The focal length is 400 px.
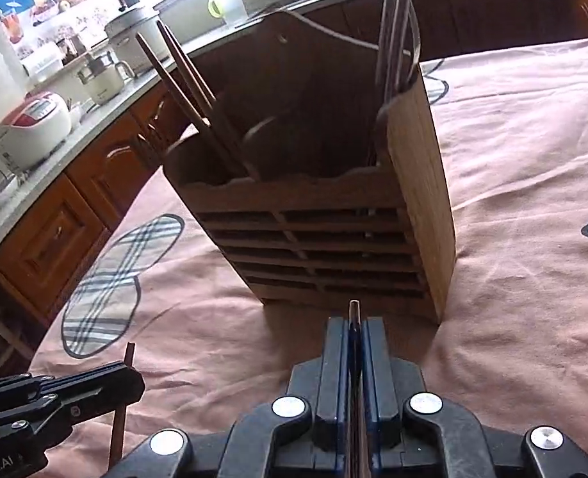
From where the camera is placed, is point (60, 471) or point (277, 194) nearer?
point (277, 194)

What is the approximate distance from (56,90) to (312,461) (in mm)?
1933

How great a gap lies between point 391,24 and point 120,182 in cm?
124.5

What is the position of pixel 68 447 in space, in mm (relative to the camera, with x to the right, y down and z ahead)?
(-203, 180, 269)

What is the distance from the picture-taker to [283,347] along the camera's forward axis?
0.264 m

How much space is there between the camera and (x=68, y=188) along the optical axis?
3.422ft

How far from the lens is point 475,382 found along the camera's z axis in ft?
0.611

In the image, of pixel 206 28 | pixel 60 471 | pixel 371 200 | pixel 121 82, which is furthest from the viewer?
pixel 206 28

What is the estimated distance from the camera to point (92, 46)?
177.4cm

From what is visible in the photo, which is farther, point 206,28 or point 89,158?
point 206,28

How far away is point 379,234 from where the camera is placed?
19.2cm

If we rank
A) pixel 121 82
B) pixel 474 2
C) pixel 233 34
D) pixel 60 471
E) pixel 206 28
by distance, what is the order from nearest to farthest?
1. pixel 60 471
2. pixel 474 2
3. pixel 233 34
4. pixel 121 82
5. pixel 206 28

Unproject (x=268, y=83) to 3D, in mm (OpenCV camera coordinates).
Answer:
(-17, -92, 224)

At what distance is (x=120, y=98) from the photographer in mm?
1308

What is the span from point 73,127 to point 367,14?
1141 mm

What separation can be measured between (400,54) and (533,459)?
16.2 cm

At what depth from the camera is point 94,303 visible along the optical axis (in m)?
0.406

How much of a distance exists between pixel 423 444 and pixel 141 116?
145.2 cm

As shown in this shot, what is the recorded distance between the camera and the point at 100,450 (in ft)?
0.834

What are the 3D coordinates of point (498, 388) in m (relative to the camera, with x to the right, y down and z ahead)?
(0.105, 0.081, 0.177)

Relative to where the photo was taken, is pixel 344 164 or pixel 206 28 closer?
pixel 344 164

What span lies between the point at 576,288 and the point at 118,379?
258 mm

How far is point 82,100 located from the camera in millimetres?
1507
